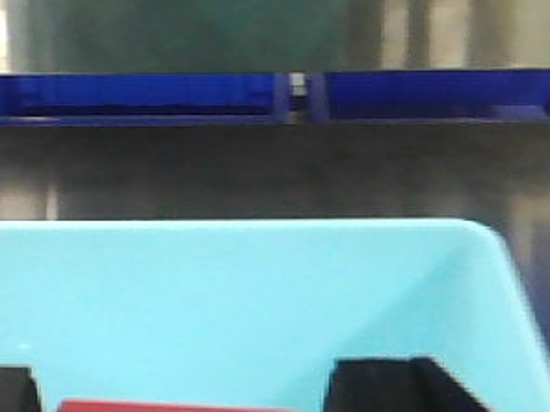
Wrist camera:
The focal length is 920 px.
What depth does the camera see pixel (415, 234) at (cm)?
roughly 35.4cm
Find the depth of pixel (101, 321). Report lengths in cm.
roughly 37.3cm
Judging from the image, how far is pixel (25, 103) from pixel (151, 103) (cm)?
roughly 18.5cm
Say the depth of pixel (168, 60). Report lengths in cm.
roughly 56.2cm
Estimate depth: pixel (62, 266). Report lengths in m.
roughly 0.357m
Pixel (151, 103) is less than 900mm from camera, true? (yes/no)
no
